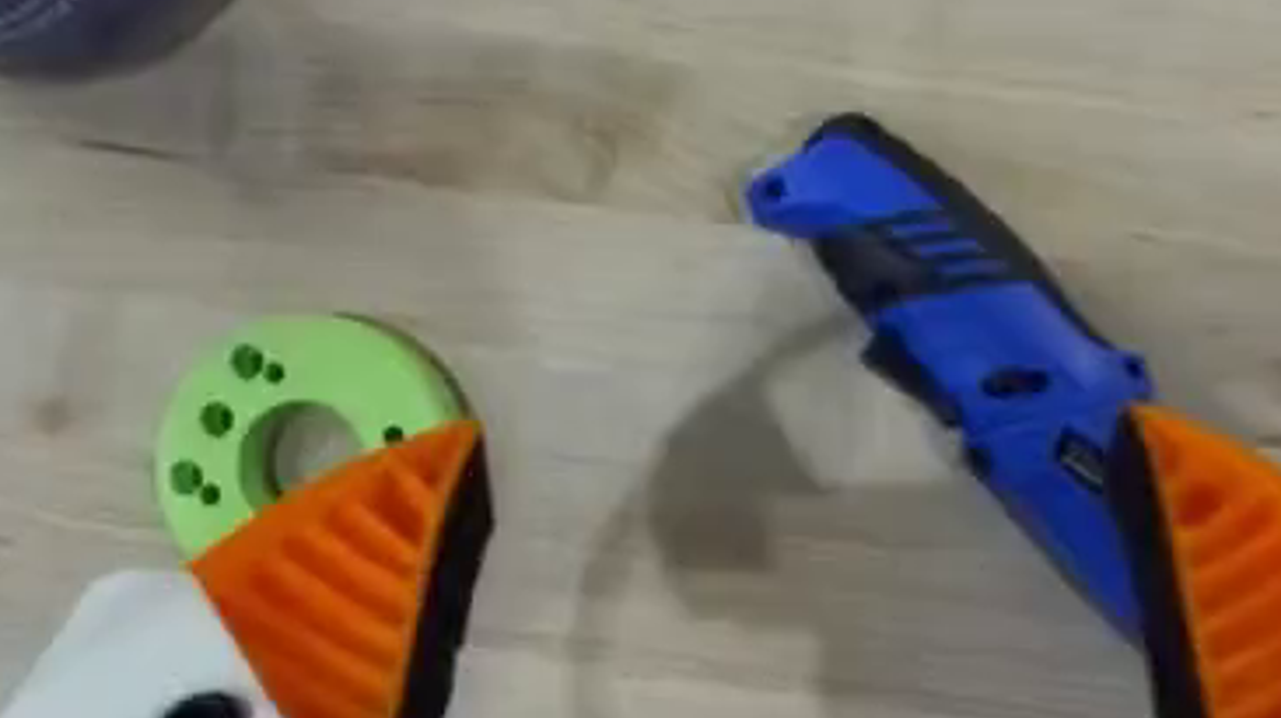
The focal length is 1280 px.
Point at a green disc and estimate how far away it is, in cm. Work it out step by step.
Pixel: (337, 366)
Endpoints: (156, 475), (411, 342)
Size in pixels = √((411 − 156)² + (475 − 342)²) = 288 px
Physical size ≈ 8.4 cm
Depth = focal length × physical size / size in pixels = 1280 × 8.4 / 288 = 37.3 cm
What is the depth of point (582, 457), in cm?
38.8
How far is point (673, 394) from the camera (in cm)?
38.7
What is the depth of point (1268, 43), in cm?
38.1
